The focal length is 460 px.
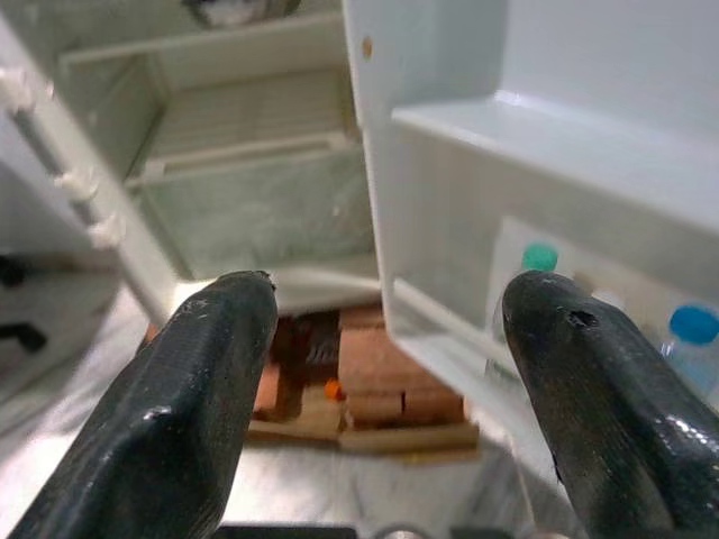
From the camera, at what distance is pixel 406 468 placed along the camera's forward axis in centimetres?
83.4

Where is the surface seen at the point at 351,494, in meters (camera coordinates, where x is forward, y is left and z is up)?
(0.812, 0.024, -0.409)

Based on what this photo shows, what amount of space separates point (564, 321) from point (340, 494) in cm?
84.5

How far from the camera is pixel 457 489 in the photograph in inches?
31.60

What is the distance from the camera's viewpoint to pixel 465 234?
51.0cm

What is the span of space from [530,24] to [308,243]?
554mm

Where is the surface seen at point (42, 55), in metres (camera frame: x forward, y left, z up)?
(0.541, 0.392, 0.260)

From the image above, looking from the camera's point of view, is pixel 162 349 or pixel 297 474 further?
pixel 297 474

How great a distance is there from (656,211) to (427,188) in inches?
9.17

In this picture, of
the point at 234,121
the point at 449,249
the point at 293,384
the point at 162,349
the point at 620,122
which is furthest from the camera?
the point at 293,384

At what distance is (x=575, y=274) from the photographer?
41.7 centimetres

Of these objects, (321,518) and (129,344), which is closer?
(321,518)

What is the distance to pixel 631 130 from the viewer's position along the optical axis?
0.312m

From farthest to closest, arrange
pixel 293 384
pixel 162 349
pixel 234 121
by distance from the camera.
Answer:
pixel 293 384
pixel 234 121
pixel 162 349

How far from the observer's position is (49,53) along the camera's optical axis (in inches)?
21.67

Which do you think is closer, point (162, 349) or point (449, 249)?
point (162, 349)

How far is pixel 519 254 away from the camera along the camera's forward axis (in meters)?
0.467

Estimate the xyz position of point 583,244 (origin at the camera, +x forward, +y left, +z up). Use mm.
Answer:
(393, -192, 22)

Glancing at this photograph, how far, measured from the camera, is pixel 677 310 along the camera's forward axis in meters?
0.339

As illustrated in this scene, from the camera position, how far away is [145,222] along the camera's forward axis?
28.68 inches

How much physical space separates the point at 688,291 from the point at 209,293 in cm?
36.9

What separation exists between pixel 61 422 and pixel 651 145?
1144 mm

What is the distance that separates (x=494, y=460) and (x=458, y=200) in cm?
57.0
